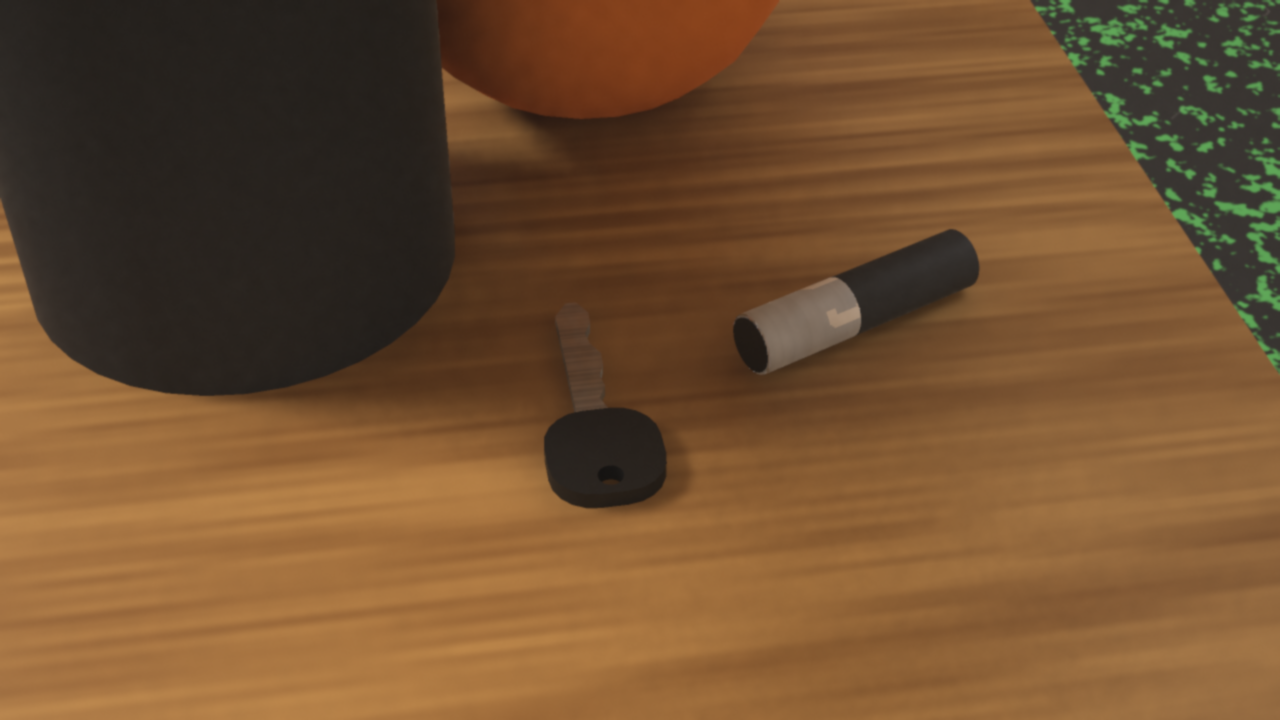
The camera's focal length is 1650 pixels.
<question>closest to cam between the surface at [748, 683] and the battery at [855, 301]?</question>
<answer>In the depth comparison of the surface at [748, 683] and the battery at [855, 301], the closer one is the surface at [748, 683].</answer>
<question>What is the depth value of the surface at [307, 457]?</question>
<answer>Judging by eye, the surface at [307, 457] is 25.2 centimeters from the camera.</answer>
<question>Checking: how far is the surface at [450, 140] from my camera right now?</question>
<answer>The surface at [450, 140] appears at a camera distance of 31.6 centimeters.</answer>
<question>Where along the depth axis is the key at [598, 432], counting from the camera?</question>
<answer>The camera is separated from the key at [598, 432] by 25.2 centimeters.</answer>
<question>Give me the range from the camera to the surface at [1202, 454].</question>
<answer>In this image, the depth of the surface at [1202, 454] is roughly 25.5 centimeters.</answer>
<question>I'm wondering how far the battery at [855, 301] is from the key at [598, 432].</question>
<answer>The key at [598, 432] and the battery at [855, 301] are 4.8 centimeters apart.</answer>
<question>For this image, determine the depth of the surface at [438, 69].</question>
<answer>The camera depth at the surface at [438, 69] is 26.3 centimeters.</answer>
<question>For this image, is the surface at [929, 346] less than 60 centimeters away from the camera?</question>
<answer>yes</answer>
